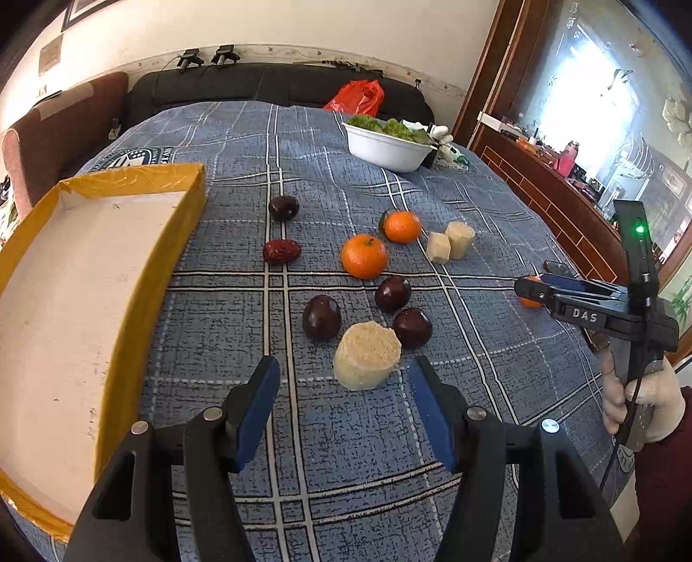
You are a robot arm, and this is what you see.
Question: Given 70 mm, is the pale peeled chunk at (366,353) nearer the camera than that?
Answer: No

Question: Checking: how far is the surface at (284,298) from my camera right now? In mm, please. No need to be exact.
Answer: Around 189 mm

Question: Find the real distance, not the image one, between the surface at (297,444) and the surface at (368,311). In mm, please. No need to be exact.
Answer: Around 108 mm

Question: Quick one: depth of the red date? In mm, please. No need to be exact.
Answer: Around 199 mm

